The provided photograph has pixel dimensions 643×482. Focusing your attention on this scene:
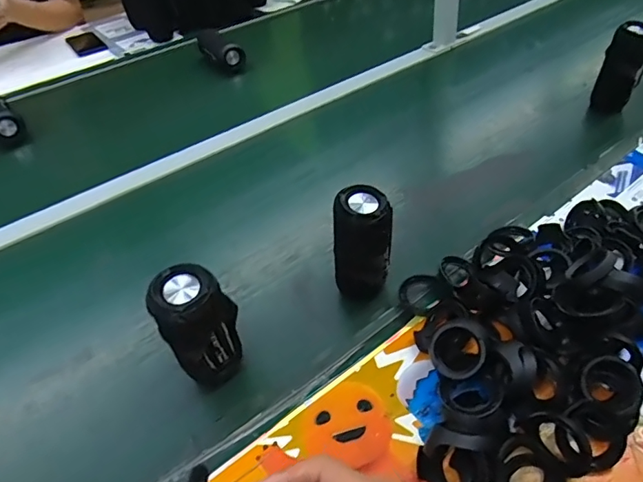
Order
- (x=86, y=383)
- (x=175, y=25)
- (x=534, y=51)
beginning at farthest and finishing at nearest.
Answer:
(x=175, y=25)
(x=534, y=51)
(x=86, y=383)

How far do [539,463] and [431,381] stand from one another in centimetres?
13.0

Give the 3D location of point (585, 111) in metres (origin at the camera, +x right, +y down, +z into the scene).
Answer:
(0.509, -0.251, 0.884)

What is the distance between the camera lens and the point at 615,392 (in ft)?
1.473

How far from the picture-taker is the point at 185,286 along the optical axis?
1.541 ft

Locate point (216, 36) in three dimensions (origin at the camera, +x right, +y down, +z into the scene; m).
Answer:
(-0.260, -0.515, 1.228)

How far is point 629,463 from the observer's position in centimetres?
42.3

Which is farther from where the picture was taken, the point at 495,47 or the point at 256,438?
the point at 495,47

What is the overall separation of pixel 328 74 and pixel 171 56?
733mm

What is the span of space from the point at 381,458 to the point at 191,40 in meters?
1.111

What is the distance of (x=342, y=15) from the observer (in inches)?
65.57

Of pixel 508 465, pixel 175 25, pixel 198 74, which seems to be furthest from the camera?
pixel 175 25

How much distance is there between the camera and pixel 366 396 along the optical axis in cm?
50.4

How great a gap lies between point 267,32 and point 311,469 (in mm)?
1520

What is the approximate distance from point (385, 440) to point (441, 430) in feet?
0.233

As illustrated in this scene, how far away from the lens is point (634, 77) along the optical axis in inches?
31.66

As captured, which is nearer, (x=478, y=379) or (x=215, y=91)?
(x=478, y=379)

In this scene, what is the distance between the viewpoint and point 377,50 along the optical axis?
6.020ft

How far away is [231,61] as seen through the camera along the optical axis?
1.173 m

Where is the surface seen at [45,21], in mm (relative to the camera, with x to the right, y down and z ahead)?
(-760, -610, 1391)

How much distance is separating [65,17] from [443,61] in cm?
109.5

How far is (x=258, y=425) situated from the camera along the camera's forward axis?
0.497 metres

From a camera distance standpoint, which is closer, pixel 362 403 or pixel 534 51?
pixel 362 403
